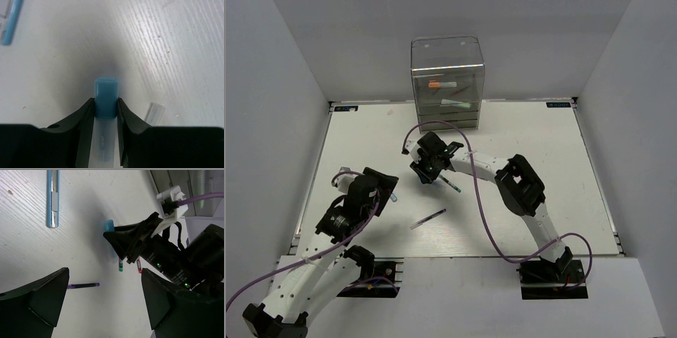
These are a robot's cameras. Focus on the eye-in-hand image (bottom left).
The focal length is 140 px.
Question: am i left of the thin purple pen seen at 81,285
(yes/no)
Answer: No.

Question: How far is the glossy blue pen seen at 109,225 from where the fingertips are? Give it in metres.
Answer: Looks like 0.19 m.

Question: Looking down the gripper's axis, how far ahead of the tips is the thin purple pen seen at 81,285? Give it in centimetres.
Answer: About 7 cm, forward only.

